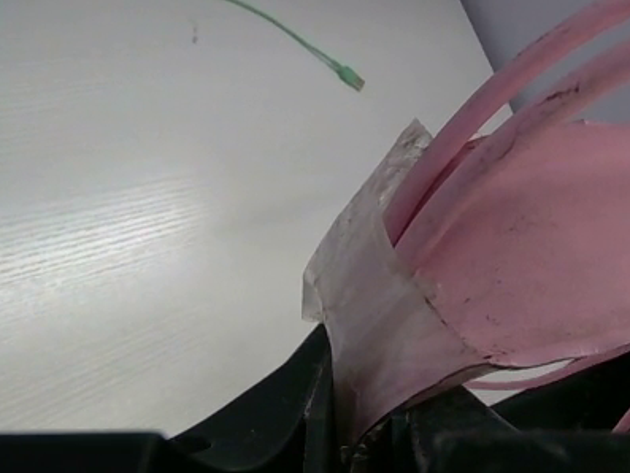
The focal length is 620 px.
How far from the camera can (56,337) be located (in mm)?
436

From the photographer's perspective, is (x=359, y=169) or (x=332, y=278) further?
(x=359, y=169)

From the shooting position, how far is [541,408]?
351mm

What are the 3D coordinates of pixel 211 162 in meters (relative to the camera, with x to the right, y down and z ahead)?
(-0.087, -0.063, 0.551)

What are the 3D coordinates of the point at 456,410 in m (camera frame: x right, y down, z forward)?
(0.019, 0.024, 0.083)

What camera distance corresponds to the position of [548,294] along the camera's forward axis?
0.288 ft

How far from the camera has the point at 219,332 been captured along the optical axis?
1.645 feet

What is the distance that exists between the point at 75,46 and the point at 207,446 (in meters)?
0.509

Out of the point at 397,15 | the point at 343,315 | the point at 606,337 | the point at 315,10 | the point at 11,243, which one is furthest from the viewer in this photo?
the point at 397,15

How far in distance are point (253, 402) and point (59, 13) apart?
1.678ft

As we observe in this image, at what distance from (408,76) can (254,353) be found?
1.332 ft

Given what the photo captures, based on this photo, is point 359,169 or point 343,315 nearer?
point 343,315

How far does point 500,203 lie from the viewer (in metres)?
0.096

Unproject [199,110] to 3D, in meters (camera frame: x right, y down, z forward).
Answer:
(-0.099, -0.110, 0.563)

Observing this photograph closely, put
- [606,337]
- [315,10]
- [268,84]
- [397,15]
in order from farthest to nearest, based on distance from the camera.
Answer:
[397,15] → [315,10] → [268,84] → [606,337]

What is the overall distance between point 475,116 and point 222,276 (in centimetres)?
43.0

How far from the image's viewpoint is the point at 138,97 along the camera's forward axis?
1.754 ft

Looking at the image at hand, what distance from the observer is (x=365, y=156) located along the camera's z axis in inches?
26.02

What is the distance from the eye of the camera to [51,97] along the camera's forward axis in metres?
0.493

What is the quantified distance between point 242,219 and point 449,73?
0.398m

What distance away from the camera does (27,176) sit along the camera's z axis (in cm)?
46.3

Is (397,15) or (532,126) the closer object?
(532,126)

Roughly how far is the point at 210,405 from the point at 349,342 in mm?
395
